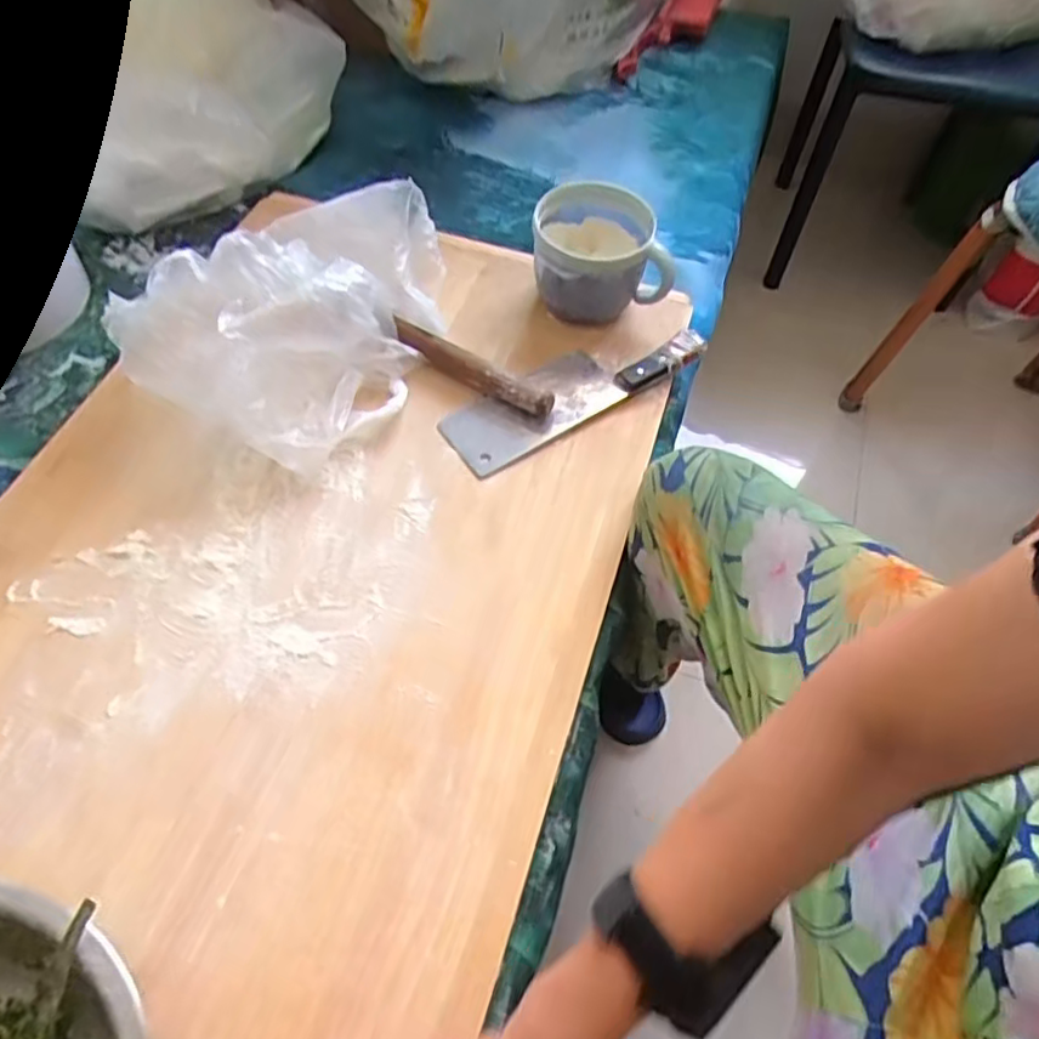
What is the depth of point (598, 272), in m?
0.70
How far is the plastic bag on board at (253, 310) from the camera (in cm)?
67.2
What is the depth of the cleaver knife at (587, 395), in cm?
70.8
